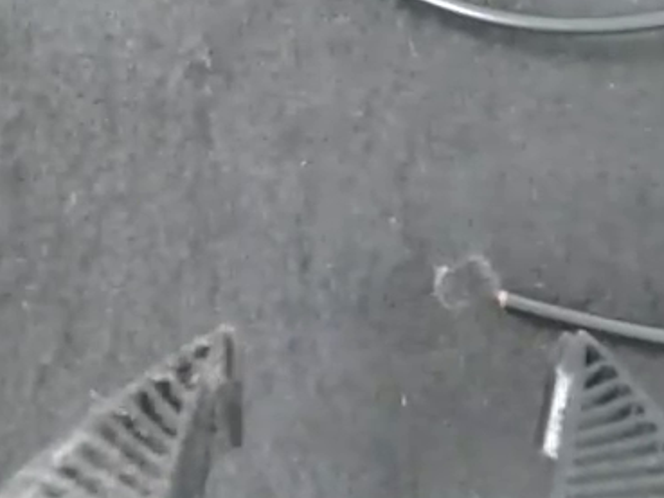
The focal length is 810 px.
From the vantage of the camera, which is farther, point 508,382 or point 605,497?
point 508,382

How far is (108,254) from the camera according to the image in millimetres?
159

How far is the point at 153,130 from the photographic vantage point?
0.161 metres

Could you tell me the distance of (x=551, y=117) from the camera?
6.08 inches

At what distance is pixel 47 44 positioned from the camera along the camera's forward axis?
0.165 m

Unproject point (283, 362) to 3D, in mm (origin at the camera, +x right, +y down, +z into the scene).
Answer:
(-9, 21, 153)

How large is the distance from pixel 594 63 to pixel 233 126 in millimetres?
69

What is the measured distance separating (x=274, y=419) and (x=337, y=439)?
12 millimetres

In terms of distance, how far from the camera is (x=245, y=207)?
158 mm

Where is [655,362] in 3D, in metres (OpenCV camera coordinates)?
(0.057, 0.020, 0.148)

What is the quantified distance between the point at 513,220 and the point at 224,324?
5.8 cm

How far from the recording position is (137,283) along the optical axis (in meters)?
0.158

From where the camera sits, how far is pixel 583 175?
0.501ft

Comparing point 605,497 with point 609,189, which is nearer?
point 605,497

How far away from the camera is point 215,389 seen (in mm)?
117

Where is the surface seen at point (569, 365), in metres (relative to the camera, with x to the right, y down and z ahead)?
(0.034, 0.017, 0.119)

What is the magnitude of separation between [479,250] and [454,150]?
20 mm

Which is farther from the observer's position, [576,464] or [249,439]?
[249,439]

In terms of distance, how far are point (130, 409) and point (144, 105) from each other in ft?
0.250

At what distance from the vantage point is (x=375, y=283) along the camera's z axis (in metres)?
0.154

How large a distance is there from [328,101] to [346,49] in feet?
0.036
